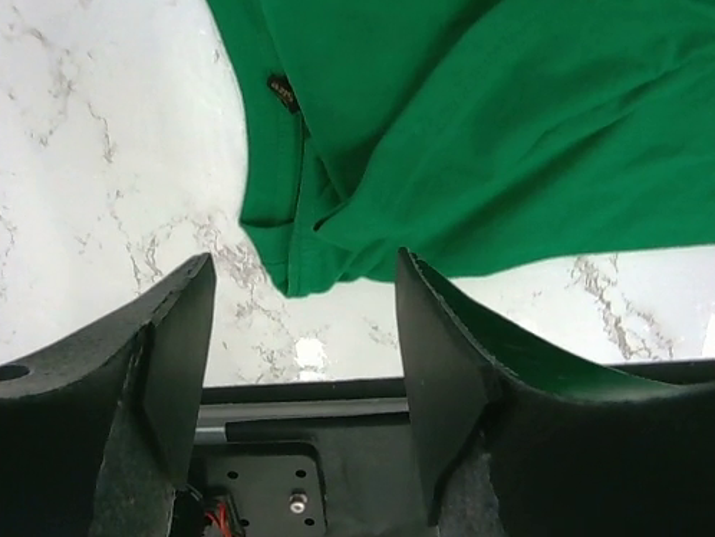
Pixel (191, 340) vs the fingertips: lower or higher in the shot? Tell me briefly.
Pixel (191, 340) is lower in the shot.
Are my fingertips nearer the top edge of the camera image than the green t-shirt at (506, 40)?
No.
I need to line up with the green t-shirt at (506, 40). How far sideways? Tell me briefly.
Approximately 3.1 inches right.
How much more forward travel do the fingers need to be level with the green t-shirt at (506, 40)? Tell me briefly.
The green t-shirt at (506, 40): 4.1 inches.
